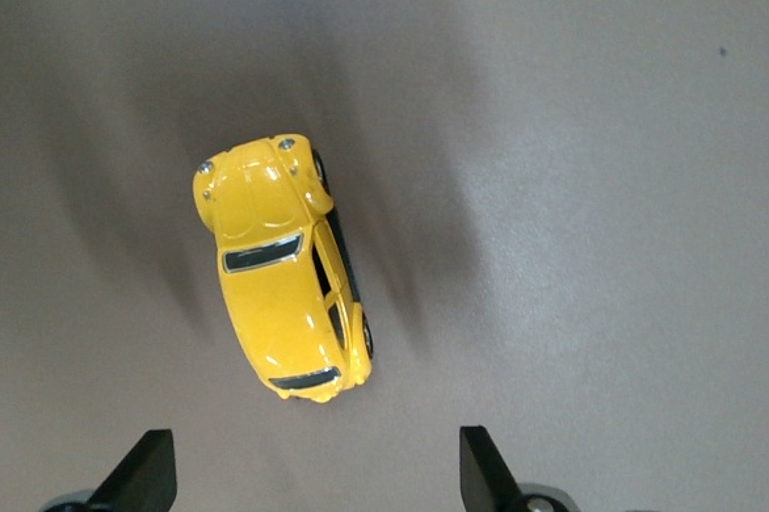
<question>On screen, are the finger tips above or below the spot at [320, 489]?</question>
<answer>The finger tips appear above the spot at [320, 489] in the image.</answer>
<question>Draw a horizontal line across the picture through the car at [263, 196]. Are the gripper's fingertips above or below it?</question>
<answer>In the picture, the gripper's fingertips are below the car at [263, 196].</answer>
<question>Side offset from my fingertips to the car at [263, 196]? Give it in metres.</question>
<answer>0.019 m left, more or less.</answer>
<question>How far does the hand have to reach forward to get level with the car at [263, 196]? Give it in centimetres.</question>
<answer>Close to 1.6 cm.</answer>
